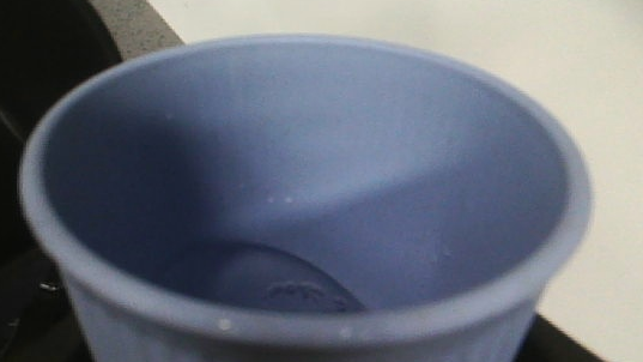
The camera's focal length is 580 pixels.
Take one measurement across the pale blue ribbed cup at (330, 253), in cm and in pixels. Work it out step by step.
Physical span ≈ 6.0 cm
Edges: (46, 253), (571, 253)
Span in pixels = 571 - 46 = 525 px
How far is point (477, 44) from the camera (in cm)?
35.4
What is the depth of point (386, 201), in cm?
12.8
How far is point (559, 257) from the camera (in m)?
0.068
